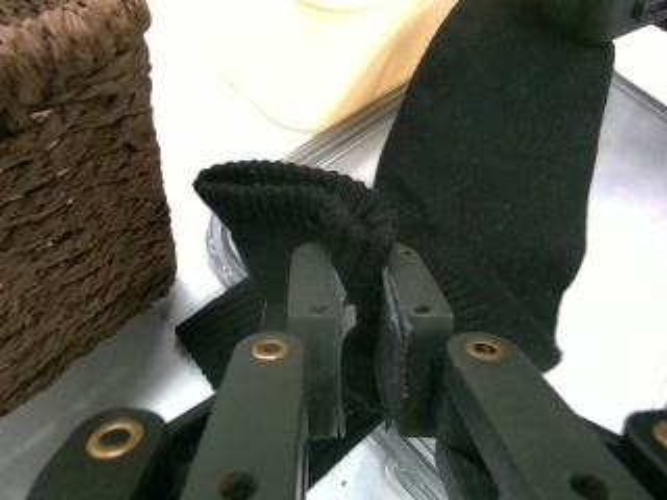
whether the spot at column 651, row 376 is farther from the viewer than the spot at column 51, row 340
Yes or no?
yes
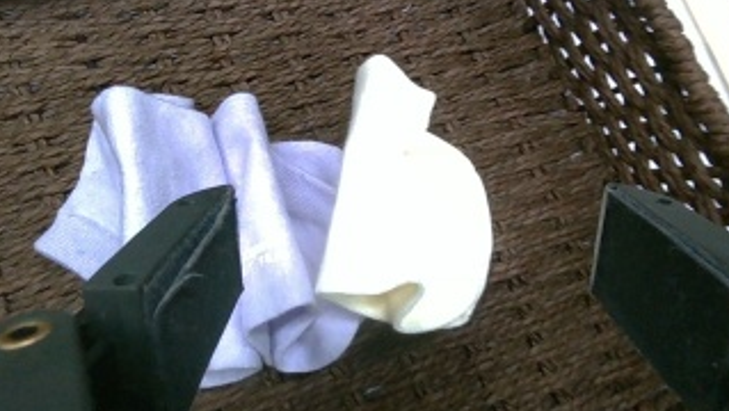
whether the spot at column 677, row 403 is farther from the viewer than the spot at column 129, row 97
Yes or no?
yes
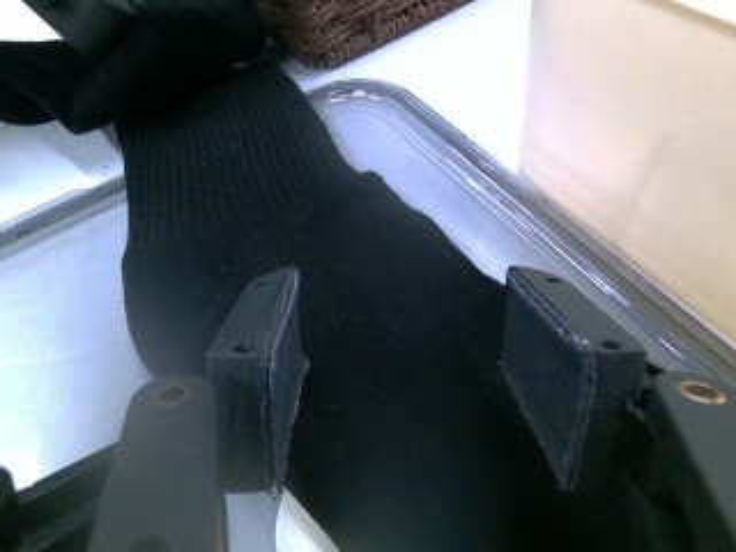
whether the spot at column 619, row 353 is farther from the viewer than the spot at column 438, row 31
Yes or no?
no
